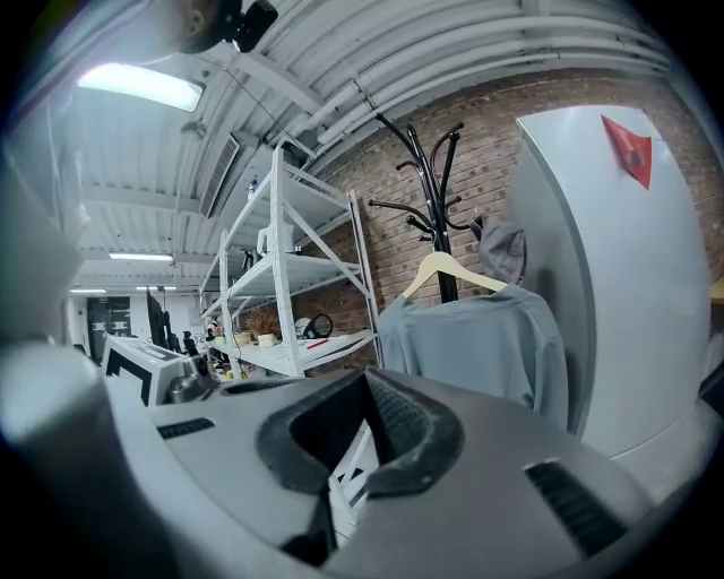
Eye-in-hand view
Comparing how far the spot at pixel (x=464, y=295) and the spot at pixel (x=352, y=383) are from the camera, the farther is the spot at pixel (x=464, y=295).
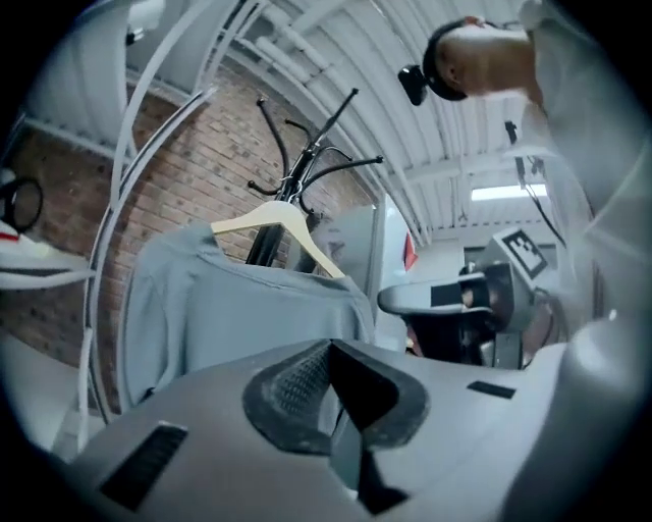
Comparing how far the spot at pixel (x=212, y=216) and the spot at pixel (x=419, y=147) are from the camera, the farther is the spot at pixel (x=419, y=147).
